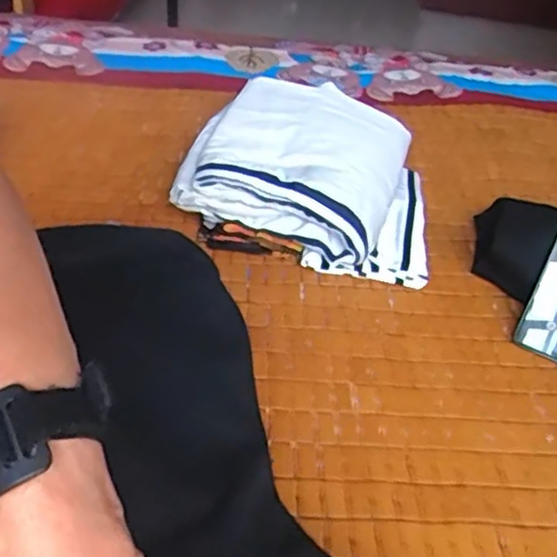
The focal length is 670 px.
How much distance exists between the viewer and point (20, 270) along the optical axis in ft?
0.924

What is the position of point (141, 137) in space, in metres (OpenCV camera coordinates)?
(-0.202, -0.208, 0.975)

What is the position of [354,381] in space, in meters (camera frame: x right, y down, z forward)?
(0.075, 0.100, 0.663)

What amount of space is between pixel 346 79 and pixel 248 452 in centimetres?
84.5

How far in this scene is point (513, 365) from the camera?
0.706m

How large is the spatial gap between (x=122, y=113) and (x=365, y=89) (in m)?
0.415

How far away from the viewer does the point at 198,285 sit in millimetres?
572

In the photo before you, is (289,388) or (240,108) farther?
(240,108)

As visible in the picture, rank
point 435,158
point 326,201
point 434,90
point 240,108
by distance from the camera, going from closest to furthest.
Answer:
point 326,201
point 240,108
point 435,158
point 434,90

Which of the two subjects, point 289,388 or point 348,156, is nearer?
point 289,388

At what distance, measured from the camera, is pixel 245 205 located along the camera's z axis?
0.746 metres

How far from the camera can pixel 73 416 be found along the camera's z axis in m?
0.263

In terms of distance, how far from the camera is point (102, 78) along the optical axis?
1.134 m

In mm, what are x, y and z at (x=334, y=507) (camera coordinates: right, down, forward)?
(46, 187, 561)

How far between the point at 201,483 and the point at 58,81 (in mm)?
870

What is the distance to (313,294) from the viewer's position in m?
0.760

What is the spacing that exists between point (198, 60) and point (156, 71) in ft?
0.258

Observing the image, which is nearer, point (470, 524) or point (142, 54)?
point (470, 524)

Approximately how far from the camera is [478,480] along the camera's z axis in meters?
0.597

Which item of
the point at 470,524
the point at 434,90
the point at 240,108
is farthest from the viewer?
the point at 434,90

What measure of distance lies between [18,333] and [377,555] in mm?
374

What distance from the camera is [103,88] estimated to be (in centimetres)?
107.7

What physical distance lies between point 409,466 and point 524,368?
0.620ft
